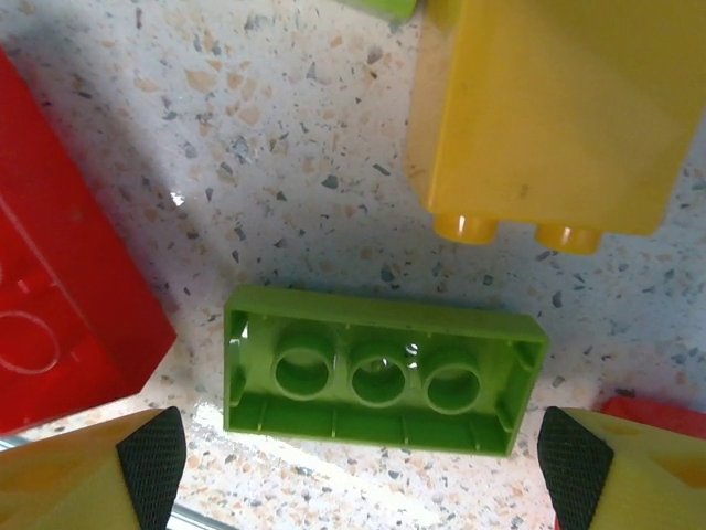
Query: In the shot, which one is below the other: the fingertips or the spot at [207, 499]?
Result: The spot at [207, 499] appears below the fingertips in the shot.
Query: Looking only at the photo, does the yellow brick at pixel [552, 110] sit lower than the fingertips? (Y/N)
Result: N.
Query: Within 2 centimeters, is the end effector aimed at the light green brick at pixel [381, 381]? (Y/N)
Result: Y
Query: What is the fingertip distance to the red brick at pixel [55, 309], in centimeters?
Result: 6.2 centimeters from the fingertips.
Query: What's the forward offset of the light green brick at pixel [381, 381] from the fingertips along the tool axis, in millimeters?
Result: 6 millimeters forward.
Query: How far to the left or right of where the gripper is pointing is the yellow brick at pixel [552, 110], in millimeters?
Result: Approximately 22 millimeters right.
